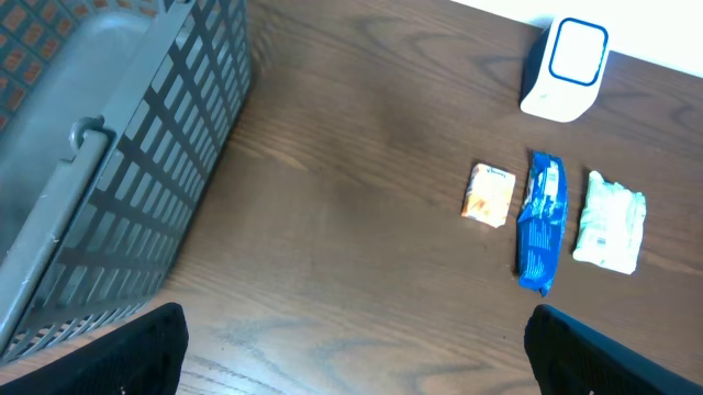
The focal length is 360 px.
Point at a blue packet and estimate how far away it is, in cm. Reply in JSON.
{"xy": [543, 215], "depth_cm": 47.1}
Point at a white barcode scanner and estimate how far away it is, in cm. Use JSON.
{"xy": [565, 65], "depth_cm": 48.3}
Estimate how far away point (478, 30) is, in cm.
57.2
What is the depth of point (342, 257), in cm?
45.5
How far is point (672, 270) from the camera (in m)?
0.499
